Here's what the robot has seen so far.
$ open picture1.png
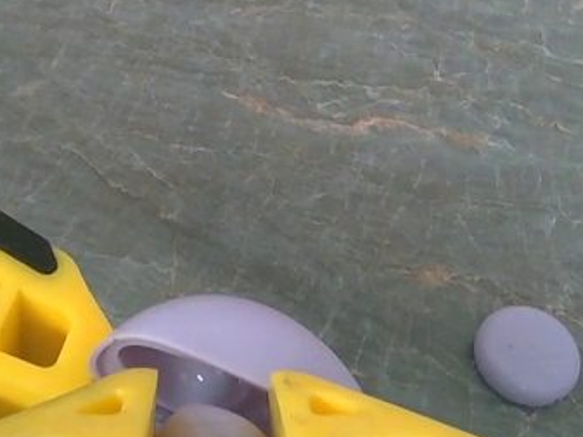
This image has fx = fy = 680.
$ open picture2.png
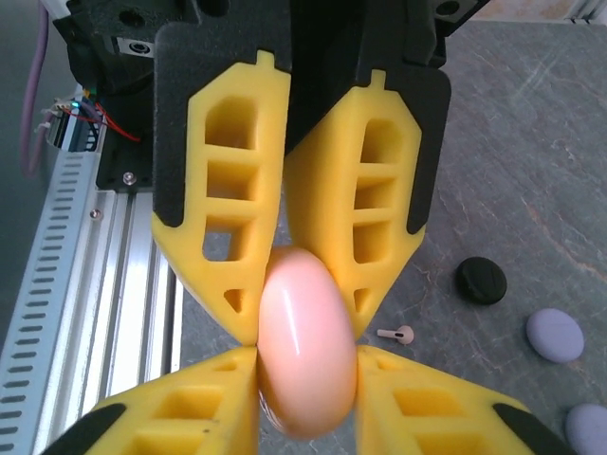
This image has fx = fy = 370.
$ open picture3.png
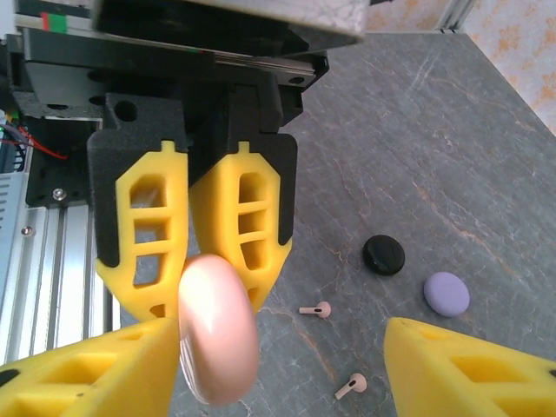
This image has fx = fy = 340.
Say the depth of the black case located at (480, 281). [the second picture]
The range from the camera to the black case located at (480, 281) is 35.7 cm.
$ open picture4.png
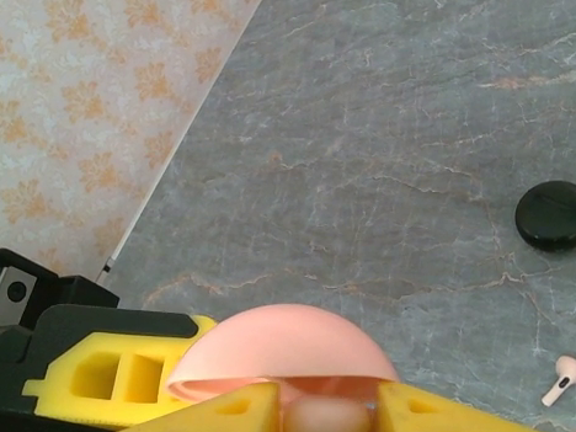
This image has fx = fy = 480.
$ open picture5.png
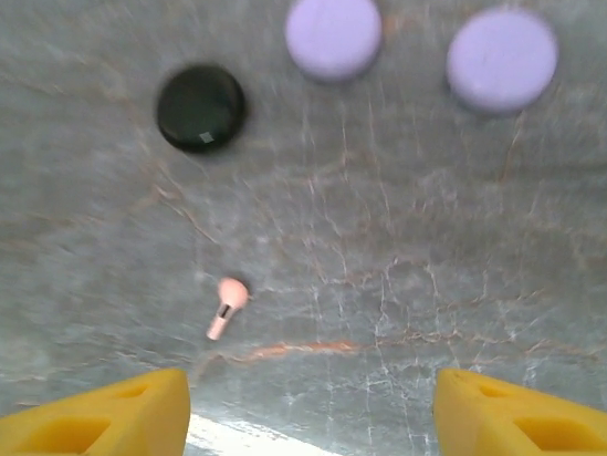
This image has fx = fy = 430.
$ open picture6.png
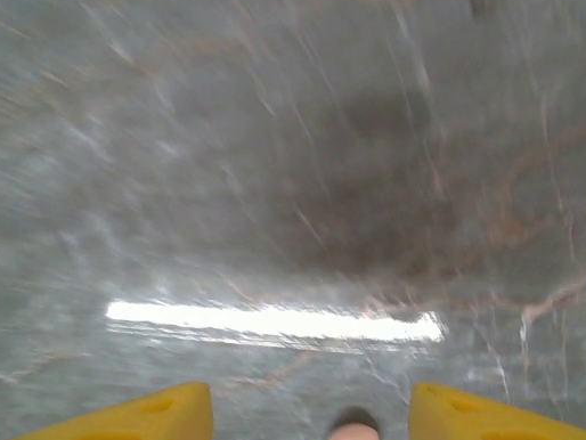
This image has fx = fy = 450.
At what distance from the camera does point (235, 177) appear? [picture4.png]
The z-distance from the camera to point (235, 177) is 53.9 cm.
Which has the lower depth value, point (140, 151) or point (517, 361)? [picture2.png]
Between point (140, 151) and point (517, 361), the one closer to the camera is point (517, 361).
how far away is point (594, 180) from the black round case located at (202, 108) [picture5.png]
Taking depth into account, the black round case located at (202, 108) and point (594, 180) are 19.5 cm apart.
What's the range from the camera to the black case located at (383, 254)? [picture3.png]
The black case located at (383, 254) lies at roughly 38.5 cm from the camera.
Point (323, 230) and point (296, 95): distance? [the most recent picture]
Between point (323, 230) and point (296, 95), the distance is 4.1 cm.
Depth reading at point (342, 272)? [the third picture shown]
In camera coordinates, point (342, 272) has a depth of 38.8 cm.
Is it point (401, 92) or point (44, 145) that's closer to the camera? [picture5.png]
Out of point (401, 92) and point (44, 145), closest to the camera is point (401, 92).
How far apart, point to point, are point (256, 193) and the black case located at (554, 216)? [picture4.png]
Point (256, 193) and the black case located at (554, 216) sit about 29.4 cm from each other.
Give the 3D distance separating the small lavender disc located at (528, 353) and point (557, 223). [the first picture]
The small lavender disc located at (528, 353) and point (557, 223) are 9.6 cm apart.
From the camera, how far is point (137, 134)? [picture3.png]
Relative to the camera, point (137, 134) sits at a depth of 9.3 cm.
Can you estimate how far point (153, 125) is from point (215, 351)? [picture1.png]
In the real scene, point (215, 351) and point (153, 125) are separated by 37.4 cm, point to point.
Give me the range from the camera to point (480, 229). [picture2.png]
Point (480, 229) has a depth from the camera of 41.1 cm.
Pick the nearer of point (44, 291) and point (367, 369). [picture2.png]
Comparing point (44, 291) and point (367, 369), the smaller distance from the camera belongs to point (367, 369).
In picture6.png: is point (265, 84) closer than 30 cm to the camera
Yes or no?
yes
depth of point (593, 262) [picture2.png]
In camera coordinates, point (593, 262) has a depth of 40.4 cm.
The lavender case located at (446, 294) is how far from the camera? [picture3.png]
The camera depth at the lavender case located at (446, 294) is 37.1 cm.
